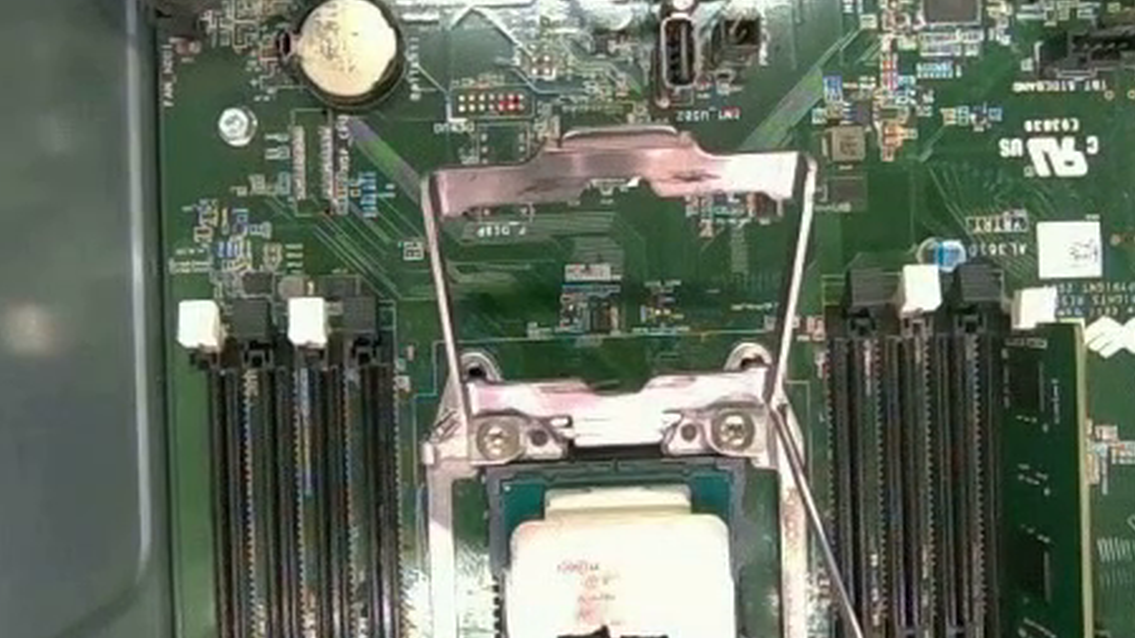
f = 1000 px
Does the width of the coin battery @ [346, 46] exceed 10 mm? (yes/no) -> yes
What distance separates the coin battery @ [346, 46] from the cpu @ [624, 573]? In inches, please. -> approximately 4.5 in
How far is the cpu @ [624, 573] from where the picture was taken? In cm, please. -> approximately 18.5 cm
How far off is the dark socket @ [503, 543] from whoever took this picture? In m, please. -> approximately 0.199 m
